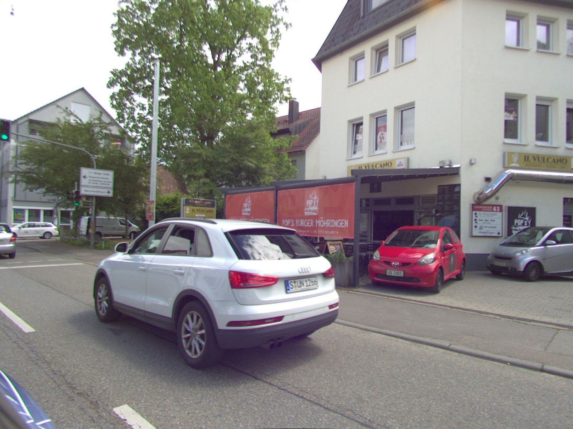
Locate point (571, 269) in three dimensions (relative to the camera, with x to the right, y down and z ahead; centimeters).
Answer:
(789, 148, 965)

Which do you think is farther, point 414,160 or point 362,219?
point 414,160

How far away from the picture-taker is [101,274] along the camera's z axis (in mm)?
10867

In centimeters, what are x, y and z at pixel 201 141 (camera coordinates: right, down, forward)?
(-537, -451, 2277)

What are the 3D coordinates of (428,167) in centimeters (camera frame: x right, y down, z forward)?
(424, -136, 1049)

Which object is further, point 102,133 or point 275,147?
point 102,133

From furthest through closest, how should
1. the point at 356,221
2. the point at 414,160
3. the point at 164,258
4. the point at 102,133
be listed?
1. the point at 102,133
2. the point at 164,258
3. the point at 414,160
4. the point at 356,221

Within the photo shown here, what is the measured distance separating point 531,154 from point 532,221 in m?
2.21

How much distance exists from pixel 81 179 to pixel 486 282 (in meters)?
22.2

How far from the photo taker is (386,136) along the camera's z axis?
568 inches

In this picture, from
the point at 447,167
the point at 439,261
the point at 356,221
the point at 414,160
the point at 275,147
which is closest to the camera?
the point at 439,261

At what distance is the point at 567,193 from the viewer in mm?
12129

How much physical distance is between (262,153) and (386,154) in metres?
7.86

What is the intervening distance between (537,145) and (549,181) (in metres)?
1.28

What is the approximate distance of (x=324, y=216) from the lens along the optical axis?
9569 millimetres

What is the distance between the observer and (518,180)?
39.0 feet

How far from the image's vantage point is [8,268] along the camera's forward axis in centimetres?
1214

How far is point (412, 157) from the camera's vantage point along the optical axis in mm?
13069

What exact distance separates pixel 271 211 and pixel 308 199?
6.01 ft

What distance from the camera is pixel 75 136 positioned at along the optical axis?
21217 millimetres

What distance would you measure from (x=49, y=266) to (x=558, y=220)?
17.8m

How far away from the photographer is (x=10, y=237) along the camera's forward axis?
1463 centimetres

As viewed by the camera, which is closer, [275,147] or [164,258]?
[164,258]
